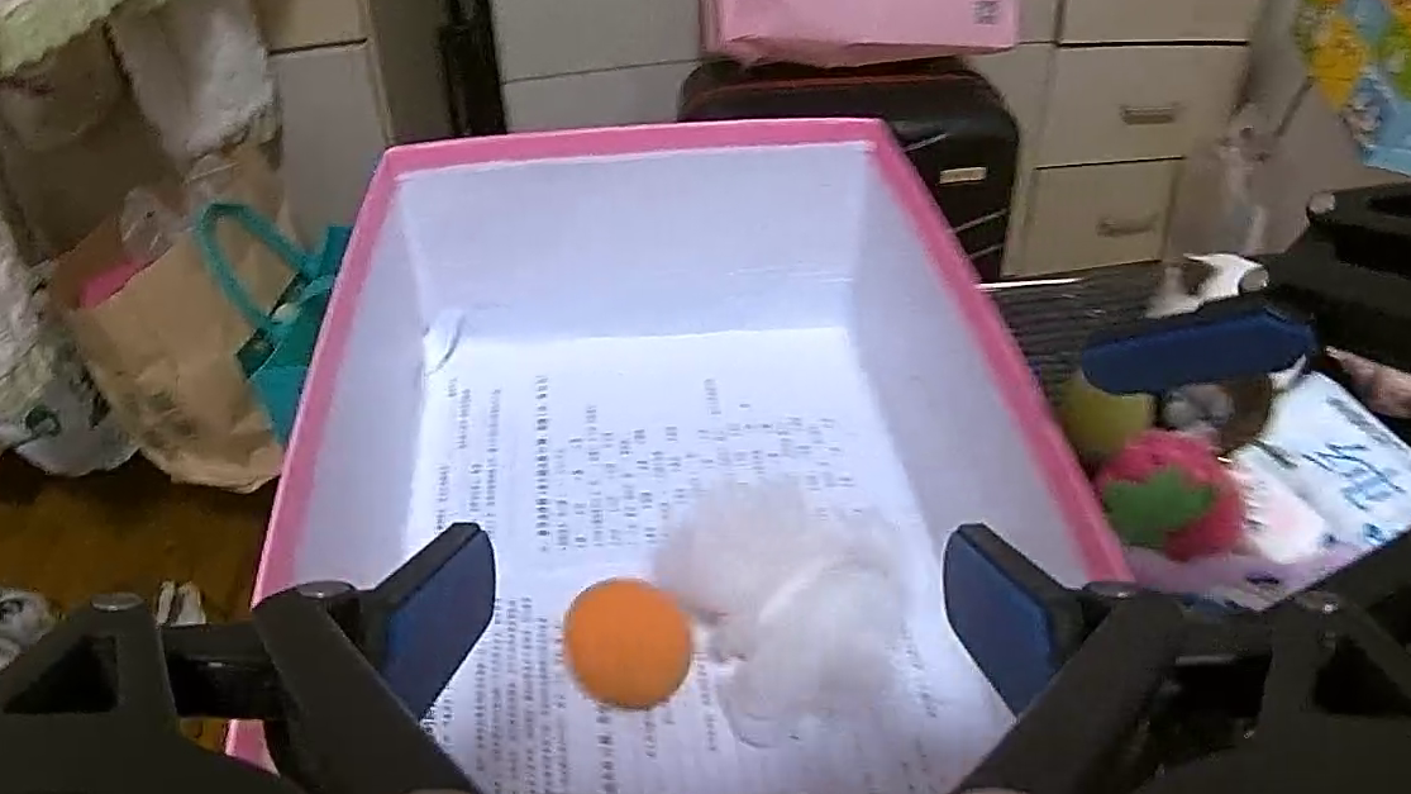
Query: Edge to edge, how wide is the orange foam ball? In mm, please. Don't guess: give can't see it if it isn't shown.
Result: 40 mm
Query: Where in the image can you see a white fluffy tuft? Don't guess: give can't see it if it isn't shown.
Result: x=794, y=588
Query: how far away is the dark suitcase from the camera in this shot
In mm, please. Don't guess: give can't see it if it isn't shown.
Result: The camera is 918 mm from the dark suitcase.
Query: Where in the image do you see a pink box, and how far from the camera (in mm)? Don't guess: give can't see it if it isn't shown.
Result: x=964, y=285, 295 mm
